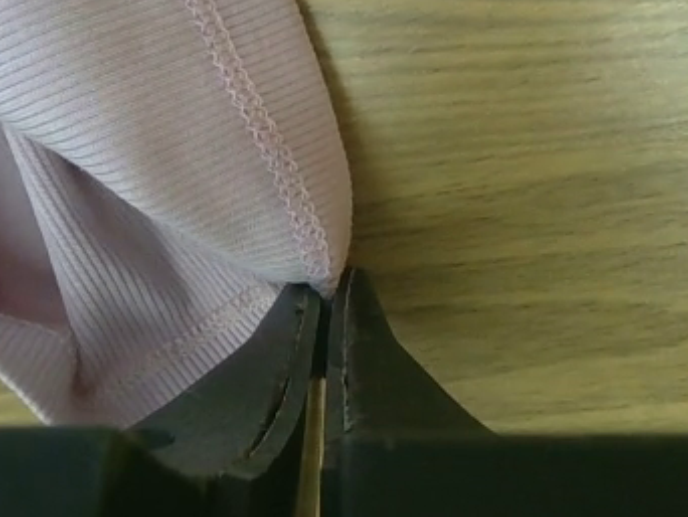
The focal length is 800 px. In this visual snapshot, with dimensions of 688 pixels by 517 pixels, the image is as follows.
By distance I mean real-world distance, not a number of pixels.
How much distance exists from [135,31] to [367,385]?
6.8cm

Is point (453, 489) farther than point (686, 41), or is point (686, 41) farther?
point (686, 41)

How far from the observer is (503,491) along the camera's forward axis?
0.033 metres

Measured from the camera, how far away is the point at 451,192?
14.0 centimetres

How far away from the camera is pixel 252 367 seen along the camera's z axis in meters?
0.098

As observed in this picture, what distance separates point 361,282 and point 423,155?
0.024 meters

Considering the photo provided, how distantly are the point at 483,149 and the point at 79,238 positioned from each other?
0.076m

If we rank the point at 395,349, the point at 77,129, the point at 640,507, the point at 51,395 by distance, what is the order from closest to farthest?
the point at 640,507 → the point at 395,349 → the point at 77,129 → the point at 51,395

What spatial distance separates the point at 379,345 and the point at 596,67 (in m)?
0.058

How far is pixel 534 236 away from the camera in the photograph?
141 millimetres

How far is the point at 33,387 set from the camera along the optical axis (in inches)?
6.37

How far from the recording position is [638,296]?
0.142m

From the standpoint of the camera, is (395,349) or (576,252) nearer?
(395,349)

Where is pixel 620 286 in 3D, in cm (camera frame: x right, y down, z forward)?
(4.9, 0.5, 14.2)

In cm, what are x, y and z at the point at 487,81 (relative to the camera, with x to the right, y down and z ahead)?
(2.4, -2.9, 12.9)

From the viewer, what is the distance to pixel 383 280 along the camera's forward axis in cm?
15.2

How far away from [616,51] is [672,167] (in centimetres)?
2.2

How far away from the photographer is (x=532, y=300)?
5.78 inches

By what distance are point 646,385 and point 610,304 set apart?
19 millimetres

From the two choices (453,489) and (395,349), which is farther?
(395,349)

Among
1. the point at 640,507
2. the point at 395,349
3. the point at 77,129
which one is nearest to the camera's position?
the point at 640,507

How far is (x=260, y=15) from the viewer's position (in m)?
0.127

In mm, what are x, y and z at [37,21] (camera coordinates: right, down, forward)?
(-46, -36, 118)
